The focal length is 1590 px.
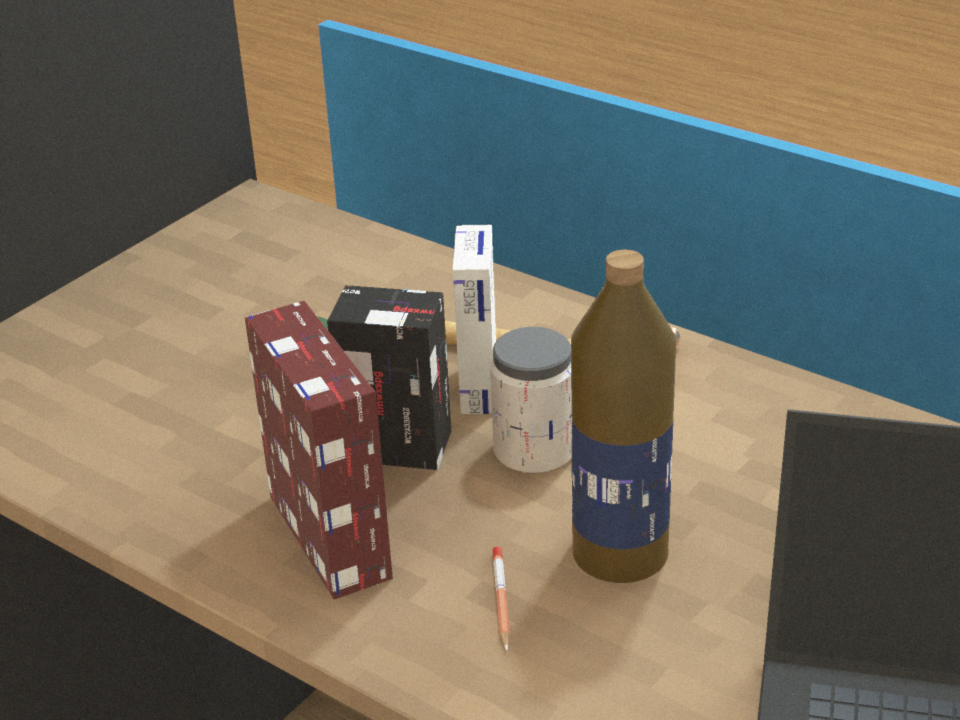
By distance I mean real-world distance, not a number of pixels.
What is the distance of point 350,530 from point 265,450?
16.0 cm

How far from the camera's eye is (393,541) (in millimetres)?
1480

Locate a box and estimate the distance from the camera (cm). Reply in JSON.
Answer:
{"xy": [321, 447], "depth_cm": 132.3}

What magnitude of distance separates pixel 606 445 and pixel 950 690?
341 millimetres

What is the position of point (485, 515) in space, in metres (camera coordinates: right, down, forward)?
(0.005, 0.148, 1.506)

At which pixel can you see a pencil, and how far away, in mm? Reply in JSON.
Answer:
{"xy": [501, 595], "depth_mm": 1402}

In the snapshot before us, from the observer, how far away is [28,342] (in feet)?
5.86

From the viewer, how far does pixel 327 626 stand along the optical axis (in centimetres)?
138.9

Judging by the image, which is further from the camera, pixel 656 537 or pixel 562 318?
pixel 562 318

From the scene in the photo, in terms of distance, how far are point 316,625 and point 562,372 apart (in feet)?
1.09

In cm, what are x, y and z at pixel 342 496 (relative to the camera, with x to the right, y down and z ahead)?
(-11.8, 11.7, 136.0)

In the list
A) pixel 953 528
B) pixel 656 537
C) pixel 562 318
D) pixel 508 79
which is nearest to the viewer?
pixel 953 528

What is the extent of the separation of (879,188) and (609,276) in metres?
0.57

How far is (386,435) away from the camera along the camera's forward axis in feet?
5.09

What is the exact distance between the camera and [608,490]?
4.475 ft

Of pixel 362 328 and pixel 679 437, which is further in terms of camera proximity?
pixel 679 437

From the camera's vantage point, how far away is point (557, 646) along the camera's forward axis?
1358 mm

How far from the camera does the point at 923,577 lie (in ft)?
4.22

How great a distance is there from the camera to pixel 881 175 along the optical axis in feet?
5.66
